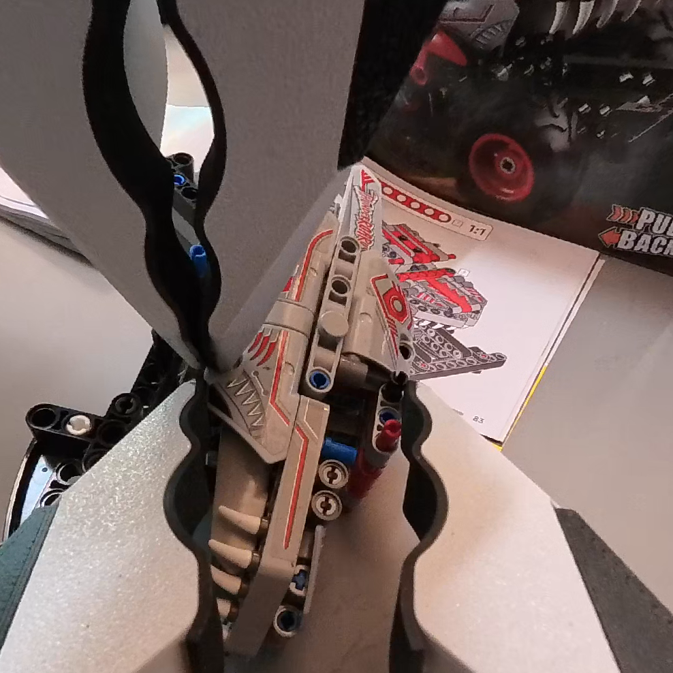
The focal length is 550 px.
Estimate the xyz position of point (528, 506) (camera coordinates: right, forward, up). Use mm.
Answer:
(32, 90, -30)

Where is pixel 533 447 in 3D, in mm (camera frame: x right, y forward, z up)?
(72, 199, -43)

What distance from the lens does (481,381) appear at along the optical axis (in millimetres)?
221

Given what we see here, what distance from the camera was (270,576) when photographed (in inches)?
4.31

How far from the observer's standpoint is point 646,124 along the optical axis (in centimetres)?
23.7

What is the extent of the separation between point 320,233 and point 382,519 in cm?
9.4

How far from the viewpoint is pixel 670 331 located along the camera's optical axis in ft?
0.790

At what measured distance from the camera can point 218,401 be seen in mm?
134

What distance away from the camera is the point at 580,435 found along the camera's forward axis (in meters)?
0.203

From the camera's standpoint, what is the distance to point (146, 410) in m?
0.133

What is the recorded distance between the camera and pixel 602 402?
0.703ft

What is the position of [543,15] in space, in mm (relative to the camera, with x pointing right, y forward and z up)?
(77, 236, 114)

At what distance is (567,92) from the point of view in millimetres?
246
